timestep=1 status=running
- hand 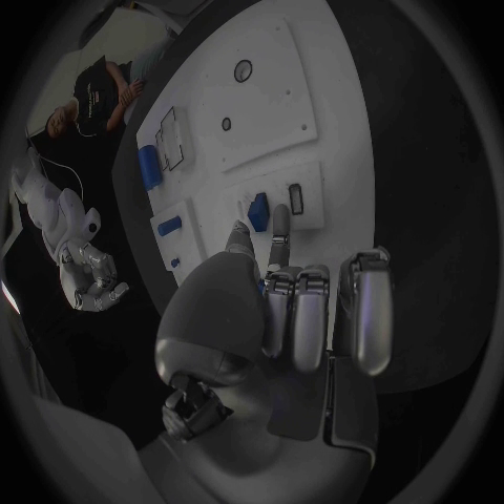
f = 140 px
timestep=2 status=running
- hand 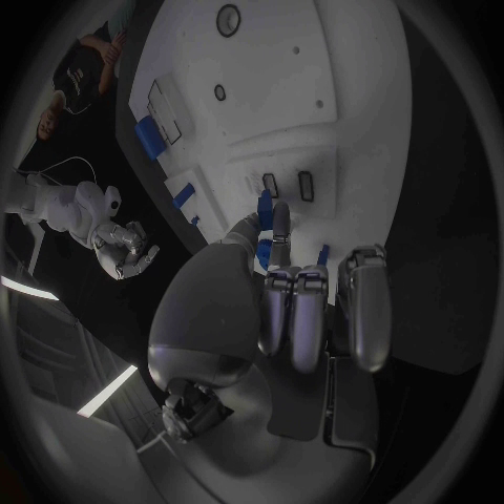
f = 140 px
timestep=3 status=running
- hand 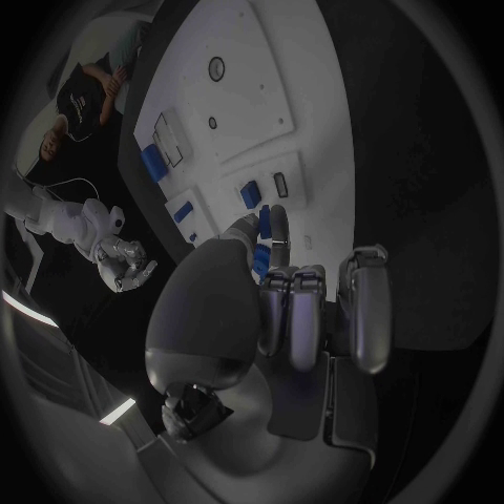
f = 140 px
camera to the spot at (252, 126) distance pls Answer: approx. 0.121m
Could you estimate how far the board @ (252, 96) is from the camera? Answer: approx. 0.101m
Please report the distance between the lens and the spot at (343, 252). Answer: approx. 0.161m
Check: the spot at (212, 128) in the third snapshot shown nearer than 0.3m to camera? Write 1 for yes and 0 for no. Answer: 1
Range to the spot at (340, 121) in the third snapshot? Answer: approx. 0.087m
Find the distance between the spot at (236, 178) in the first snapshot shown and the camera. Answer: approx. 0.157m
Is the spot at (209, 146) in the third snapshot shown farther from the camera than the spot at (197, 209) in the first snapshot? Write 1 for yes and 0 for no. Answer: 0
